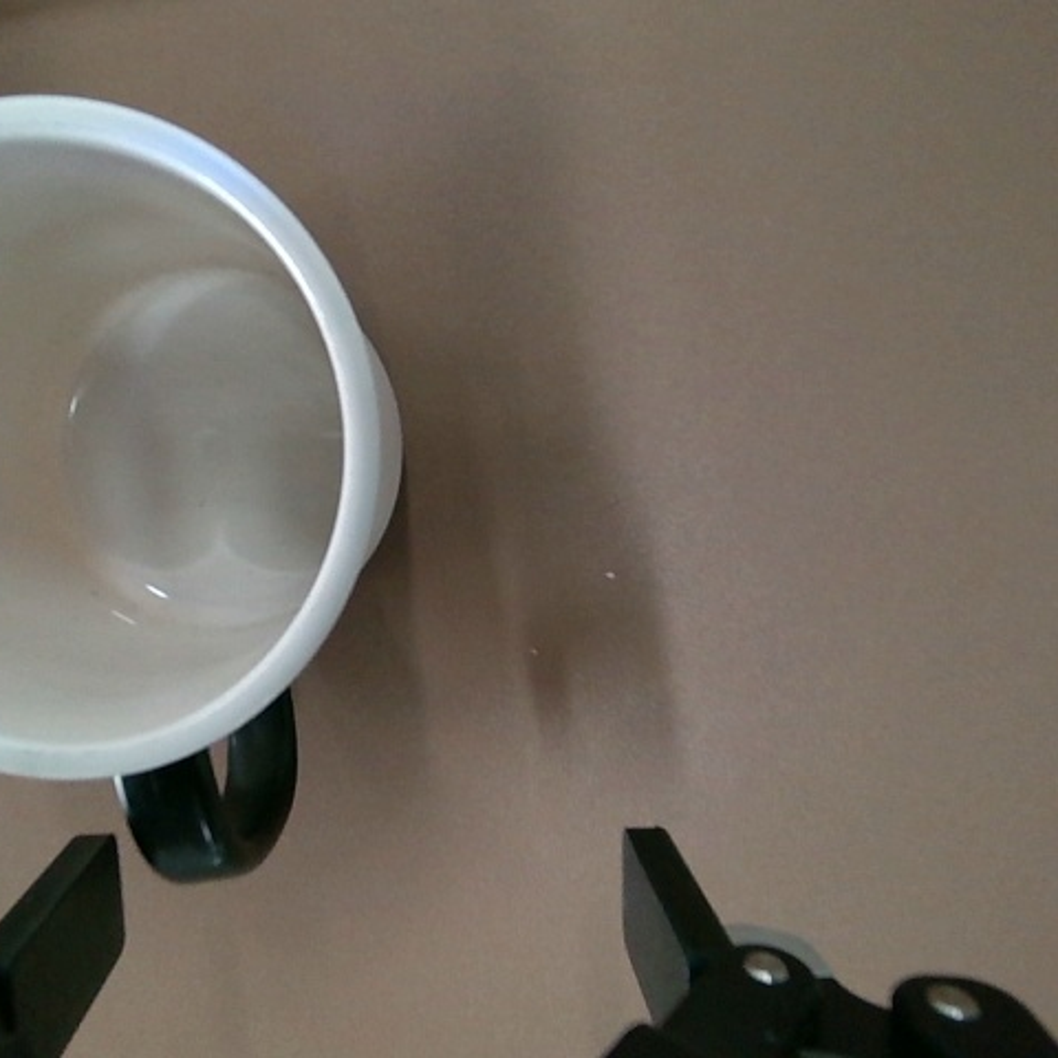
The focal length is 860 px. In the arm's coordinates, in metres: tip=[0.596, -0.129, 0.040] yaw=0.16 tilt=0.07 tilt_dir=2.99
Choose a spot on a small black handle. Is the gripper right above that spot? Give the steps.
Small black handle: at (197, 832)
Going straight down, the gripper lands at: (396, 758)
Gap right in the image ~ -0.027 m
Gap up in the image ~ 0.011 m, after correcting for the viewing angle (in raw pixels, the point is below the landing spot)
Image right, in the arm's axes = (cos(yaw), sin(yaw)) = (cos(0.16), sin(0.16)) = (0.987, 0.159)
Image up, in the arm's axes = (-sin(yaw), cos(yaw)) = (-0.159, 0.987)
Move = gap right * image right + gap up * image up = -0.027 * (0.987, 0.159) + 0.011 * (-0.159, 0.987) = (-0.028, 0.007) m
New position = tip + move = (0.596, -0.129) + (-0.028, 0.007) = (0.568, -0.122) m
Distance to move = sqrt((-0.028)**2 + 0.007**2) = 0.029 m
Lined up (within 0.02 m)? 0.029 >= 0.02, so no
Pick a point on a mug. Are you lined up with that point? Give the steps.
Mug: at (60, 406)
Going straight down, the gripper lands at: (396, 758)
Gap right in the image ~ -0.080 m
Gap up in the image ~ 0.087 m
Image right, in the arm's axes = (cos(yaw), sin(yaw)) = (cos(0.16), sin(0.16)) = (0.987, 0.159)
Image up, in the arm's axes = (-sin(yaw), cos(yaw)) = (-0.159, 0.987)
Move = gap right * image right + gap up * image up = -0.080 * (0.987, 0.159) + 0.087 * (-0.159, 0.987) = (-0.093, 0.073) m
New position = tip + move = (0.596, -0.129) + (-0.093, 0.073) = (0.503, -0.056) m
Distance to move = sqrt((-0.093)**2 + 0.073**2) = 0.118 m
Lined up (within 0.02 m)? 0.118 >= 0.02, so no
